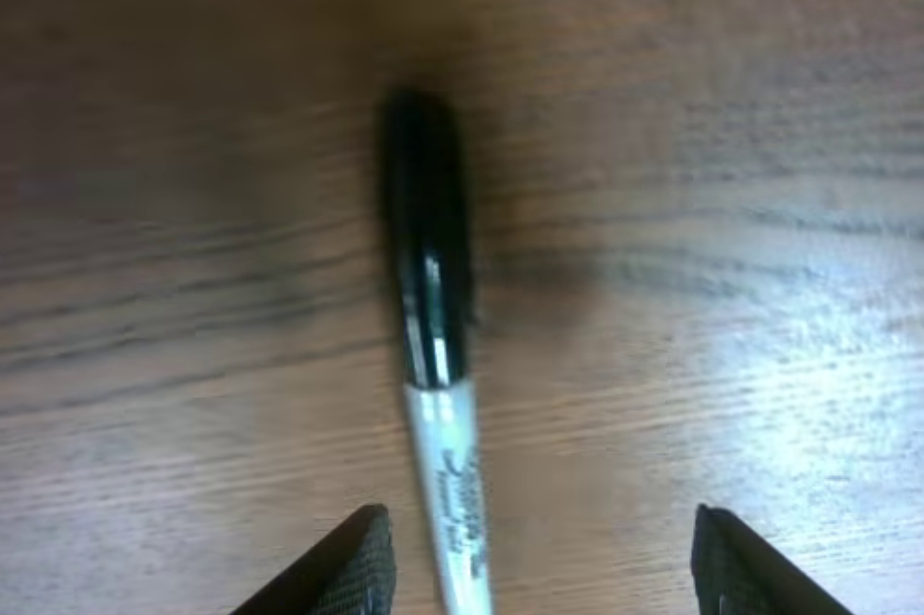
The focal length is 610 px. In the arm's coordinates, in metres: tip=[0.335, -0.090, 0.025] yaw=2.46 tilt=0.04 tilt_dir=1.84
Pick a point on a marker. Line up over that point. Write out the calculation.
Marker: at (437, 428)
Going straight down, the gripper lands at: (541, 406)
Error right in the image ≈ -0.022 m
Error up in the image ≈ -0.003 m
Image right, in the arm's axes = (cos(yaw), sin(yaw)) = (cos(2.46), sin(2.46)) = (-0.777, 0.630)
Image up, in the arm's axes = (-sin(yaw), cos(yaw)) = (-0.630, -0.777)
Move = error right × image right + error up × image up = -0.022 × (-0.777, 0.630) + (-0.003) × (-0.630, -0.777) = (0.019, -0.012) m
Goal = tip + move = (0.335, -0.090) + (0.019, -0.012) = (0.354, -0.102) m
Length of the move = √(0.019² + (-0.012)²) = 0.022 m
Lined up before moving (within 0.02 m)? 0.022 ≥ 0.02, so no
